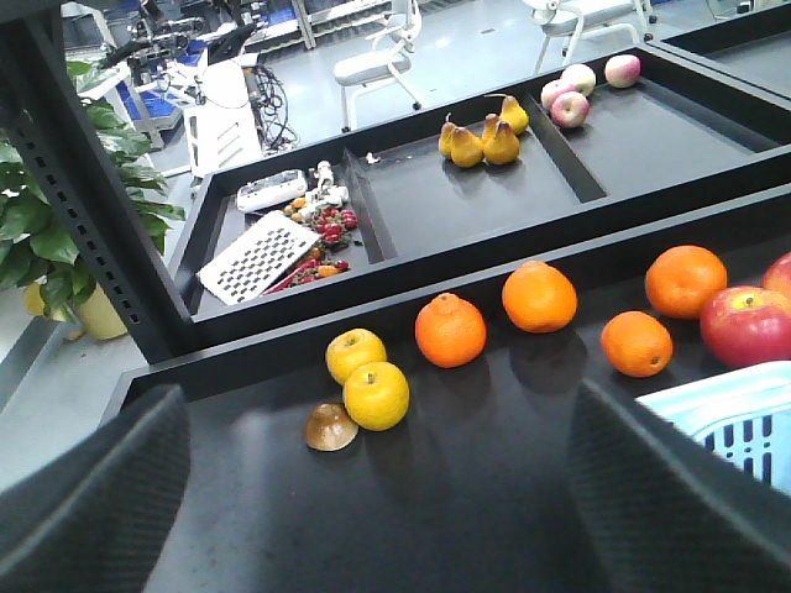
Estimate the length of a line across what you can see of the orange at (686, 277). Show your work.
True span ≈ 9.2 cm
Edges: (656, 310), (710, 252)
Span in pixels = √((710 − 656)² + (310 − 252)²) = 79 px
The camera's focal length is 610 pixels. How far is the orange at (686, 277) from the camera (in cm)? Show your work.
Depth = focal length × true span ÷ span in pixels = 610 × 9.2 ÷ 79 = 71.0 cm
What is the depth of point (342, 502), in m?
0.675
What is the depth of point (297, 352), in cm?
88.1
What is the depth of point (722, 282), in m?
0.733
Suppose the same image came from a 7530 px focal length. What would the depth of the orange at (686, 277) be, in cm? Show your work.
Depth = focal length × true span ÷ span in pixels = 7530 × 9.2 ÷ 79 = 876.9 cm
